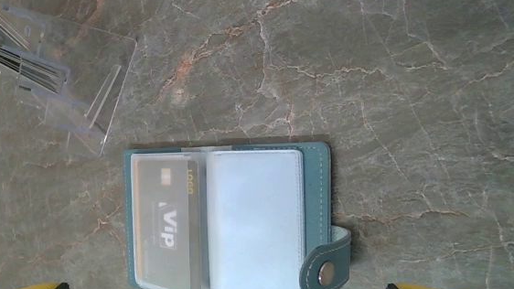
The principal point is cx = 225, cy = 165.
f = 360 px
Taking the camera as the origin, where is the grey credit card? Express it as x, y, z in cm along x right, y down, z forward.

(-3.8, 5.0, 23.6)

